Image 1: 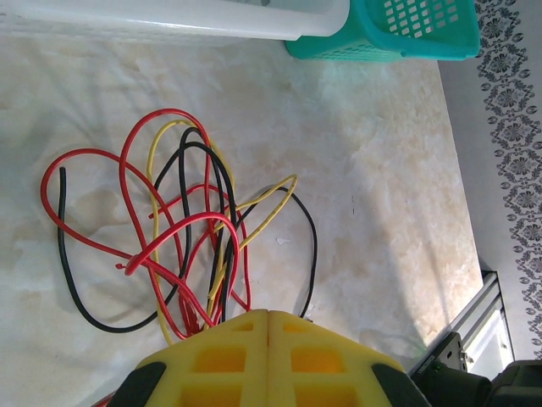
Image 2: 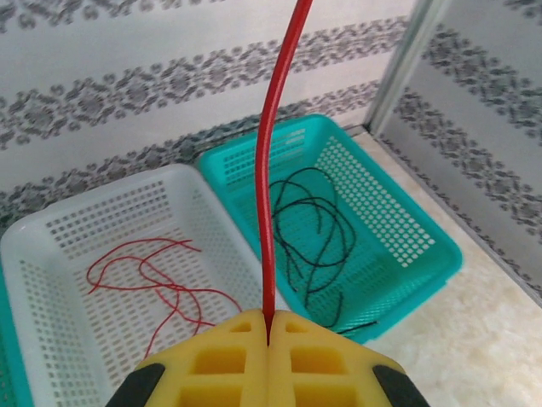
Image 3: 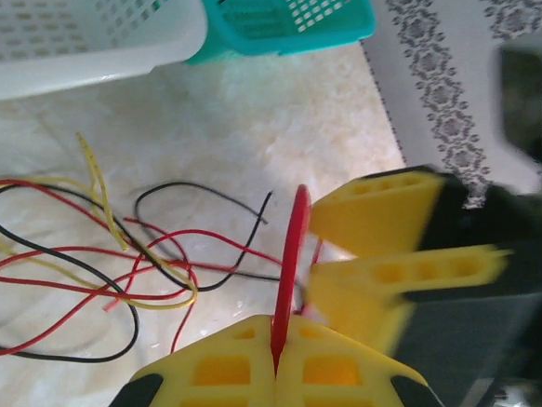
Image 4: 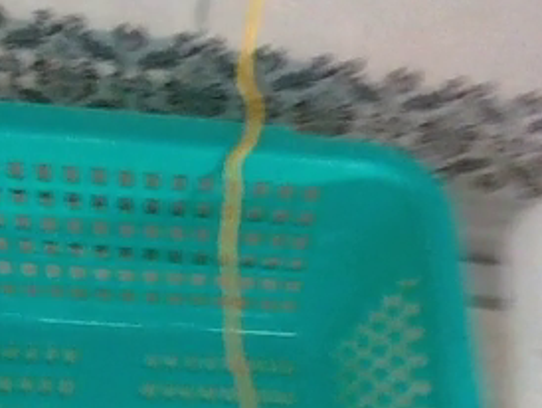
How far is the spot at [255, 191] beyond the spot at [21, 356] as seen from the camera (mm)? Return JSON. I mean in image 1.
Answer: {"value_mm": 113}
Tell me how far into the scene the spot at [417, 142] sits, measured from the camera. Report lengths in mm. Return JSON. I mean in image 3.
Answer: {"value_mm": 688}
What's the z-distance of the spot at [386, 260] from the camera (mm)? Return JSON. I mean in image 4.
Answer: {"value_mm": 319}
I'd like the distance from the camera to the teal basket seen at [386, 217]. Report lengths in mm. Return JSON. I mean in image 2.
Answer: {"value_mm": 559}
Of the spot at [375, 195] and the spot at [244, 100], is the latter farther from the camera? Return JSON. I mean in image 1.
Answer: {"value": false}
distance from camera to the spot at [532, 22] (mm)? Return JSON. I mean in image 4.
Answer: {"value_mm": 315}
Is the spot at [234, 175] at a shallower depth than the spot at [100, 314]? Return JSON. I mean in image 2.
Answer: {"value": false}
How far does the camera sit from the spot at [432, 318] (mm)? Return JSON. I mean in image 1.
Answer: {"value_mm": 468}
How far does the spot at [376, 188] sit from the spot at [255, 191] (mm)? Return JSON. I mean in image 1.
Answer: {"value_mm": 188}
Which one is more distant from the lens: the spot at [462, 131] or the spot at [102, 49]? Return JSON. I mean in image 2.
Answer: {"value": "spot at [462, 131]"}
